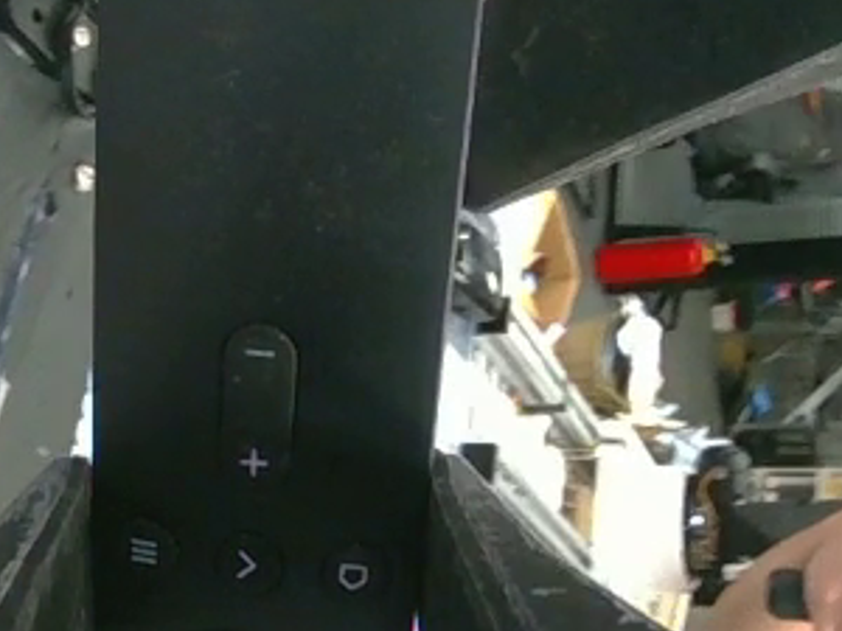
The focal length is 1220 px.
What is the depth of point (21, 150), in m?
0.456
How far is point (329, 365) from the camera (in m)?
0.129
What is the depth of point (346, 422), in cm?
13.1
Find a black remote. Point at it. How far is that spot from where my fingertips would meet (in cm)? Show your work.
Where the fingertips would meet: pixel (256, 472), depth ≈ 14.9 cm
Black remote: pixel (282, 77), depth ≈ 12.1 cm
Ahead = object depth − fingertip depth = 12.1 − 14.9 = -2.8 cm
Right of the fingertips ≈ 0.3 cm
Down from the fingertips ≈ -4.3 cm
Total distance = √(ahead² + right² + down²) = √((-2.8)² + 0.3² + (-4.3)²) = 5.1 cm
